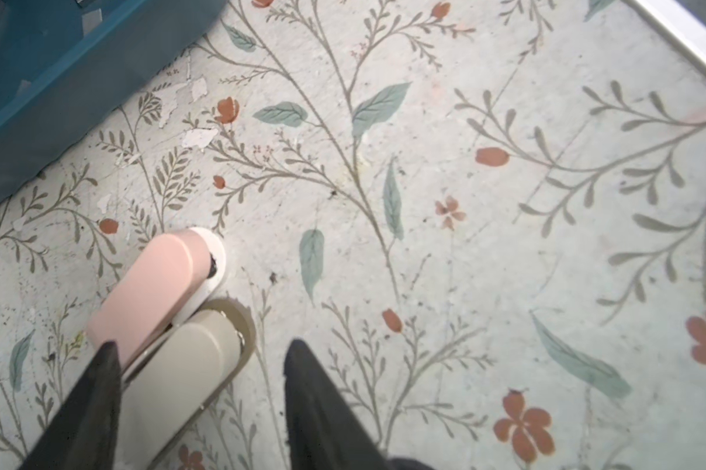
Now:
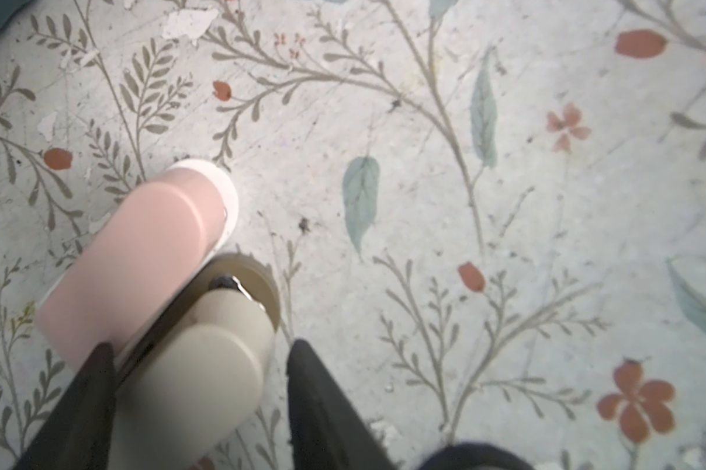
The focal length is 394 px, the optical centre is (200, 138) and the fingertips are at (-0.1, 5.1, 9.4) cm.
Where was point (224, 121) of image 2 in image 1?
[220, 202]
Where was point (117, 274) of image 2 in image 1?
[133, 297]
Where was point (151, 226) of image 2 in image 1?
[158, 261]
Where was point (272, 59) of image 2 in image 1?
[252, 162]
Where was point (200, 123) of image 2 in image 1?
[204, 203]
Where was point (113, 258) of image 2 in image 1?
[132, 286]
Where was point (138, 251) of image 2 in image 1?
[153, 277]
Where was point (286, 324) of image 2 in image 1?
[261, 354]
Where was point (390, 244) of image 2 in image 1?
[333, 294]
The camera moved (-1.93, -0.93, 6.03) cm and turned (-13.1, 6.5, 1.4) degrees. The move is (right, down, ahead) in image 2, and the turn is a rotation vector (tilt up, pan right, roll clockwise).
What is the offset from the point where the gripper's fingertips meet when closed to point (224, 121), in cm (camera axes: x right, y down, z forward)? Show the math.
Match in image 1: (220, 202)
Lens distortion: small
Corrected for the turn = (220, 202) rotated by (13.1, -6.5, -1.4) degrees = (176, 111)
Disparity in x = 176 - 224 = -48 px
Pixels from centre = 176 - 200 = -24 px
Depth = (focal length · move right - pixels from centre · move ahead) / disparity = (394 · (-1.93) - (-24) · 6.03) / (-48) = (-760.42 - (-144.72)) / (-48) = -615.7 / (-48) = 12.8 cm
Right of the camera = (x - centre x) · depth / focal length = (224 - 200) · 12.8 / 394 = 0.8 cm
Down from the camera = (y - centre y) · depth / focal length = (121 - 138) · 12.8 / 394 = -0.6 cm
From the fingertips = (right, down, depth) - fingertips = (0.8, -0.6, 12.8) - (-0.1, 5.1, 9.4) = (0.9, -5.7, 3.4) cm
Between the fingers? no
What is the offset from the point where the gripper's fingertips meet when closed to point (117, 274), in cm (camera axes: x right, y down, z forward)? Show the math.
Match in image 1: (133, 297)
Lens distortion: small, but non-square pixels can throw off triangulation
Estimated depth ≈ 9.2 cm
Right of the camera ≈ -1.9 cm
Down from the camera ≈ 3.0 cm
From the fingertips = (right, down, depth) - fingertips = (-1.9, 3.0, 9.2) - (-0.1, 5.1, 9.4) = (-1.8, -2.1, -0.2) cm
Between the fingers? no
